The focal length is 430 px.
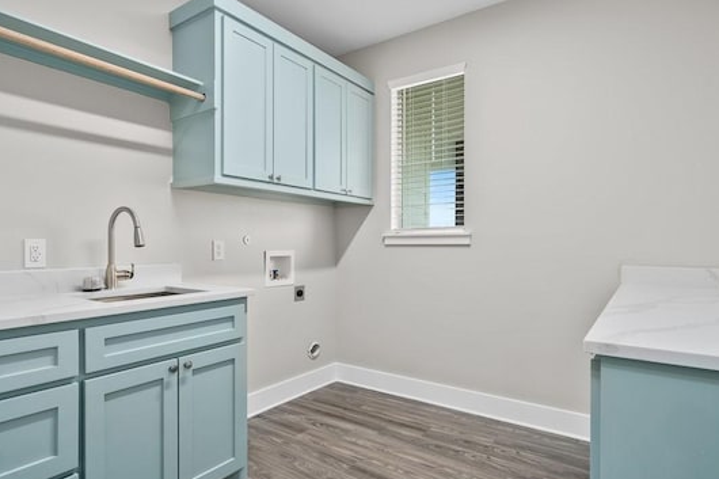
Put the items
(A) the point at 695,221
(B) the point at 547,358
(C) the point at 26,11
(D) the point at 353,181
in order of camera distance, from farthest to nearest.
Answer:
(D) the point at 353,181, (B) the point at 547,358, (A) the point at 695,221, (C) the point at 26,11

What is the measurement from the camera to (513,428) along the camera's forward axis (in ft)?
8.45

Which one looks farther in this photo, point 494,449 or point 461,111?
point 461,111

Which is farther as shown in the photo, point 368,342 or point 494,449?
point 368,342

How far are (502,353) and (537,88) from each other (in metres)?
1.63

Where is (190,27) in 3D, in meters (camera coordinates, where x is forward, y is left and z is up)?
(2.19, 0.87, 1.09)

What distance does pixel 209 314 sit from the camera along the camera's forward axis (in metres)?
1.76

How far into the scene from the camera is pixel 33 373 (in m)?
1.22

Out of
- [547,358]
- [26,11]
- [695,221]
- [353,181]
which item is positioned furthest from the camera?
[353,181]

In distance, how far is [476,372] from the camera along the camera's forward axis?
2806 millimetres

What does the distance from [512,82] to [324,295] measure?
6.48 feet

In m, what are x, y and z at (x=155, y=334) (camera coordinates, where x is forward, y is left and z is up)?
(1.57, 0.76, -0.36)

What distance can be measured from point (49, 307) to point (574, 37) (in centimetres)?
286

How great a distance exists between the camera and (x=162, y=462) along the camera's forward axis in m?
1.56

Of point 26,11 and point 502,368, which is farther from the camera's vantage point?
point 502,368

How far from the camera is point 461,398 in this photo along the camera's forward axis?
2845 millimetres

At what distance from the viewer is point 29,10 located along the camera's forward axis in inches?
67.9

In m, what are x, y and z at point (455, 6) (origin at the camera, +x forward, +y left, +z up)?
(2.76, -0.60, 1.48)

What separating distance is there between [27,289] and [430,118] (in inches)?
99.4

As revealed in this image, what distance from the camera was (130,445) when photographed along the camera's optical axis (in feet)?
4.81

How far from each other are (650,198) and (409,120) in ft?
5.25

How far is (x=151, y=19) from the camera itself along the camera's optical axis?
85.8 inches

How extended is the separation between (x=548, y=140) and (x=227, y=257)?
6.69 feet
